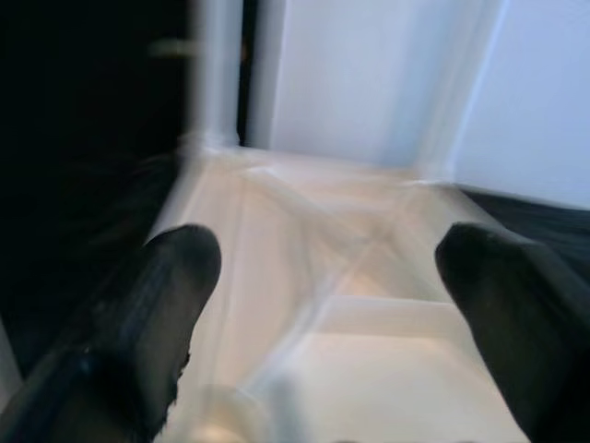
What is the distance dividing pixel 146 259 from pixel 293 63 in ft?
1.730

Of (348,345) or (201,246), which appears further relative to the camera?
(348,345)

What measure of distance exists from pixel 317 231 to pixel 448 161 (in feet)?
0.957

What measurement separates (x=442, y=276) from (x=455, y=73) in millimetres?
527

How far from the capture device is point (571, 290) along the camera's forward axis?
63 millimetres

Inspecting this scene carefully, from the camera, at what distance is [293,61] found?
54.4 centimetres

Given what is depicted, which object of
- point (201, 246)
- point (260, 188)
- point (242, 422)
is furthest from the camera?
point (260, 188)

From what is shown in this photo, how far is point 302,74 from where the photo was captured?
549 mm

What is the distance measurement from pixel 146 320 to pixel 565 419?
0.071 m

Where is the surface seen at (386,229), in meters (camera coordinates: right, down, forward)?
(0.098, 0.012, 0.433)

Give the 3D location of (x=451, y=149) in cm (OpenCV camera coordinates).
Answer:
(23.0, -10.5, 57.8)

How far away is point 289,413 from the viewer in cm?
20.4

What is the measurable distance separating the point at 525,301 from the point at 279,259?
0.922 feet

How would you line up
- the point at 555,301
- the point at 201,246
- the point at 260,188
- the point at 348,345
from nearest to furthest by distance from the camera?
the point at 555,301
the point at 201,246
the point at 348,345
the point at 260,188

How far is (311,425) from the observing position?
201 millimetres

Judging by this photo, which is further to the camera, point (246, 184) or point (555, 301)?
point (246, 184)

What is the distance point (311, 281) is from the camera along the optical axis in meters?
0.324

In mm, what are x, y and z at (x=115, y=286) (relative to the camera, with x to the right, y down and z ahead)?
(-31, 11, 64)

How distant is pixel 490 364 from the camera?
0.080 m

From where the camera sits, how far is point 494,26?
501 millimetres

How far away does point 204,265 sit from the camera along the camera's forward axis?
0.092 meters

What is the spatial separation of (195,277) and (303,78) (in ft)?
1.686
